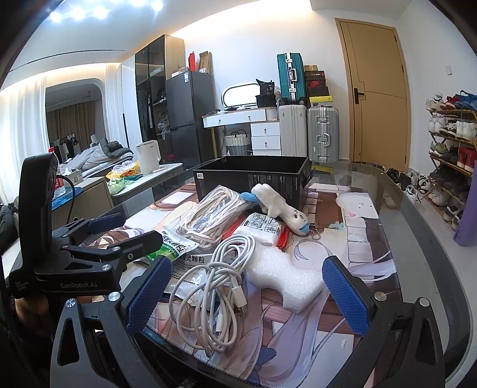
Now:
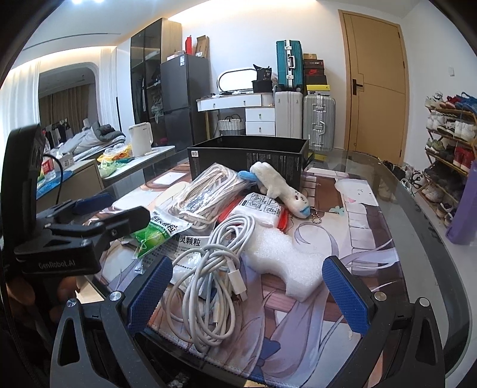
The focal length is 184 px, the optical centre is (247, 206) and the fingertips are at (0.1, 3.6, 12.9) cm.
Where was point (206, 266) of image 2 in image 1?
[212, 282]
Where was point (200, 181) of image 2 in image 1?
[206, 202]
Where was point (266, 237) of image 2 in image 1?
[266, 255]
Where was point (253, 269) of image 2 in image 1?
[254, 284]
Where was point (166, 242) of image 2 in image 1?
[175, 261]
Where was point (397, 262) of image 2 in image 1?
[394, 273]
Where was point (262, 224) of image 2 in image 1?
[262, 243]
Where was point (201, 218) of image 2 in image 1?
[207, 238]
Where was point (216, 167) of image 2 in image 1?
[220, 189]
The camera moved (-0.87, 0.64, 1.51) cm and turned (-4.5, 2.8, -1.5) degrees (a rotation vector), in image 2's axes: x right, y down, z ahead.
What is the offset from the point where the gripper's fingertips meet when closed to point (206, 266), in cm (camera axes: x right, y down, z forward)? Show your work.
Same point in image 1: (212, 282)
Lens distortion: small
Corrected for the turn = (212, 282) rotated by (4.5, -2.8, 1.5) degrees = (202, 265)
Disparity in x = 202 - 206 = -4 px, too small to triangulate
Depth by eye ≈ 12.1 cm
Right of the camera ≈ -2.9 cm
Down from the camera ≈ 4.1 cm
From the fingertips = (right, down, depth) - fingertips = (-2.9, 4.1, 12.1) - (0.1, 3.6, 12.9) = (-3.0, 0.5, -0.8) cm
If I closed now, would that point be between the fingertips? maybe
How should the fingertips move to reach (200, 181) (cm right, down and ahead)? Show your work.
Same point in image 1: (206, 202)
Lens distortion: small
Corrected for the turn = (206, 202) rotated by (4.5, -2.8, 1.5) degrees = (197, 186)
Disparity in y = 186 - 181 = 5 px, too small to triangulate
Depth by eye ≈ 21.8 cm
Right of the camera ≈ -5.7 cm
Down from the camera ≈ -3.2 cm
From the fingertips = (right, down, depth) - fingertips = (-5.7, -3.2, 21.8) - (0.1, 3.6, 12.9) = (-5.8, -6.8, 8.9) cm
If I closed now, would that point be between the fingertips? no
